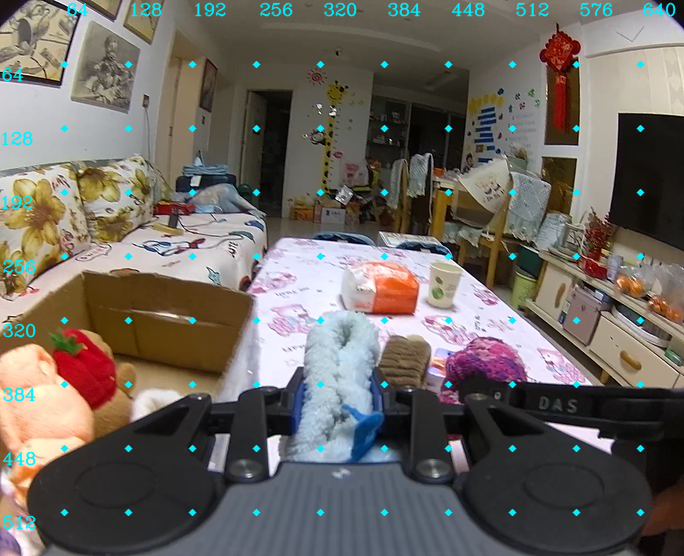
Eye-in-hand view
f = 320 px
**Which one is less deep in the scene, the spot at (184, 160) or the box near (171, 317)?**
The box near (171, 317)

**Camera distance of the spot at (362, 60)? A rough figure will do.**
9ft

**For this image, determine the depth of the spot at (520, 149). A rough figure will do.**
6ft

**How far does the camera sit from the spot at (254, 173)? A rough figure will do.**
13ft

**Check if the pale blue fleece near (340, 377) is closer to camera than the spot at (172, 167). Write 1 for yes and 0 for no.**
1

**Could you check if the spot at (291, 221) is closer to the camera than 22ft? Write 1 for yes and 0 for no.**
1

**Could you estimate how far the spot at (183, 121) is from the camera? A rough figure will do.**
7ft

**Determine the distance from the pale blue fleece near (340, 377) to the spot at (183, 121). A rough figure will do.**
9ft

